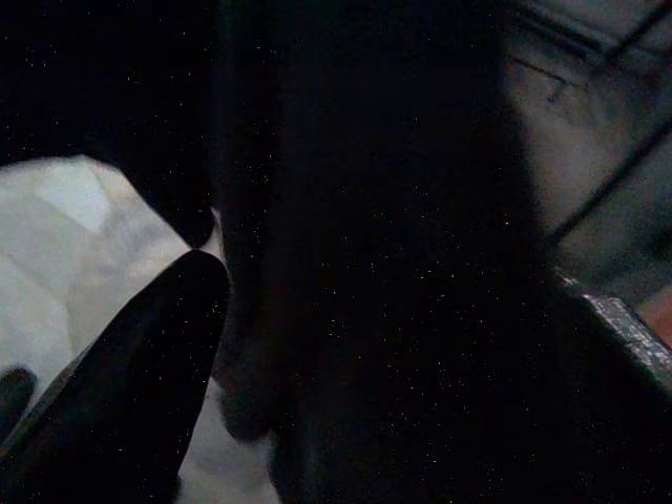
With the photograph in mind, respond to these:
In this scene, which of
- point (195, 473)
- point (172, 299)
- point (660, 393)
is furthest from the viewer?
point (195, 473)

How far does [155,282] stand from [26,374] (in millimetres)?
818

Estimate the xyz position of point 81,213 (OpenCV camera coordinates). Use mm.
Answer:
(-503, -67, 840)

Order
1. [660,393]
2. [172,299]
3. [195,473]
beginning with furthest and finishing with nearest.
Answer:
[195,473] > [172,299] > [660,393]

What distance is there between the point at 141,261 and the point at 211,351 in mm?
797

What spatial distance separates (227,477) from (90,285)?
0.422 metres

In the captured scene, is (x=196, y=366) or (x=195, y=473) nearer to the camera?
(x=196, y=366)

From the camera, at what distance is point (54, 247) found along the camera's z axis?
80.8 cm

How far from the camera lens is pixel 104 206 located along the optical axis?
0.851 m

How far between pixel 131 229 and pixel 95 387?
2.812ft

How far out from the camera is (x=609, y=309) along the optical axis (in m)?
0.074

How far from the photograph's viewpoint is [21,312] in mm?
754

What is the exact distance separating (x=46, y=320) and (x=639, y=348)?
2.927ft

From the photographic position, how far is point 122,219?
0.842m

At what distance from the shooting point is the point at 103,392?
0.062 m

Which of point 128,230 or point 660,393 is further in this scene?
point 128,230

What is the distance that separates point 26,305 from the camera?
761 millimetres

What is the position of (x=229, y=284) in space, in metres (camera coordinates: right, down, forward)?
(-0.025, 0.009, 0.101)

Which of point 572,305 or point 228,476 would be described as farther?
point 228,476

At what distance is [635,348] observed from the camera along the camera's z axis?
0.068 meters

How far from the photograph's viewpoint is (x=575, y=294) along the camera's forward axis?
0.247ft

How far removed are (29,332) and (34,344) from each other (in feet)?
0.083

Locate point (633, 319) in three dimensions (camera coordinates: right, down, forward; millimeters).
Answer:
(51, 12, 73)
